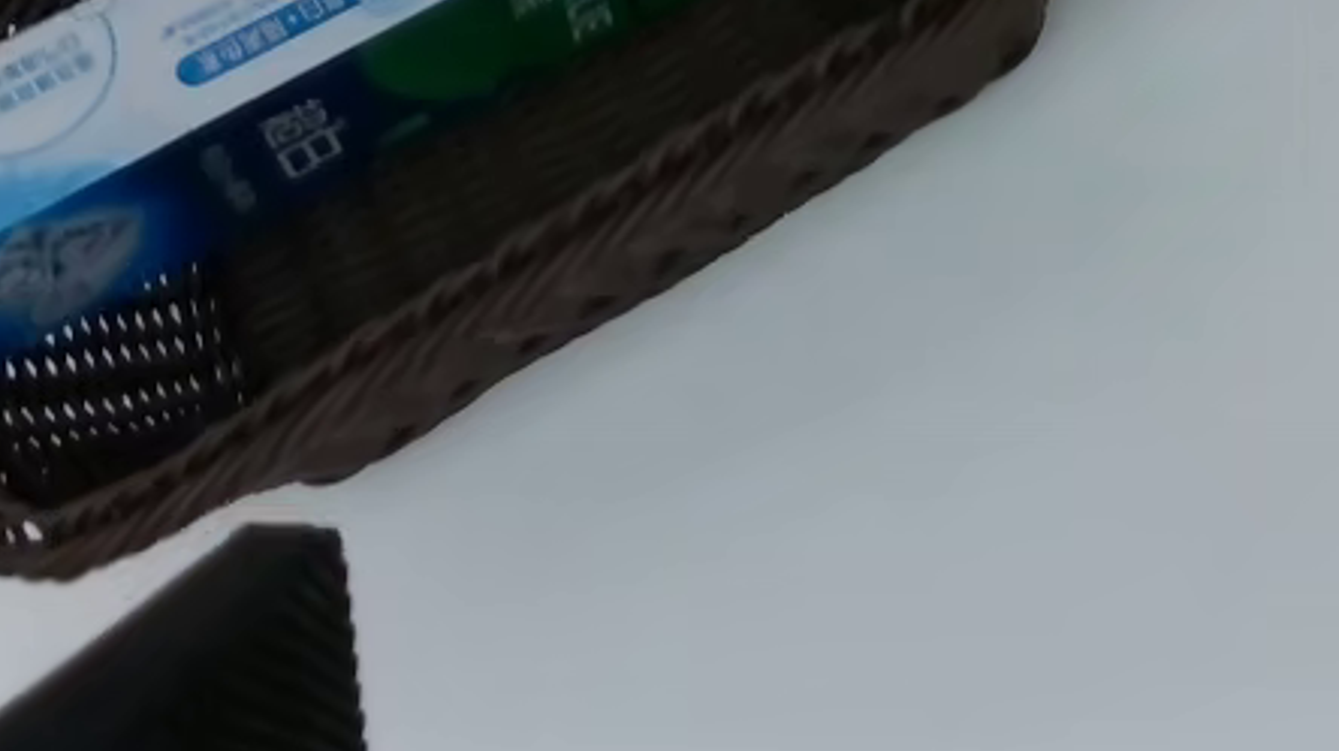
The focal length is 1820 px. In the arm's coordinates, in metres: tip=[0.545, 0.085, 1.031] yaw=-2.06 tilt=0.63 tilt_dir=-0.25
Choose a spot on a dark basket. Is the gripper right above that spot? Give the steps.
Dark basket: at (107, 447)
Spot straight below the gripper: (1144, 531)
Offset right in the picture: about -0.236 m
Offset up in the picture: about 0.023 m
Picture right, in the arm's axes = (cos(yaw), sin(yaw)) = (cos(-2.06), sin(-2.06)) = (-0.470, -0.883)
Picture up, in the arm's axes = (-sin(yaw), cos(yaw)) = (0.883, -0.470)
Move = offset right * picture right + offset up * picture up = -0.236 * (-0.470, -0.883) + 0.023 * (0.883, -0.470) = (0.131, 0.198) m
Target = tip + move = (0.545, 0.085) + (0.131, 0.198) = (0.676, 0.283) m
Distance to move = sqrt(0.131^2 + 0.198^2) = 0.237 m
Lined up (within 0.02 m)? 0.237 >= 0.02, so no
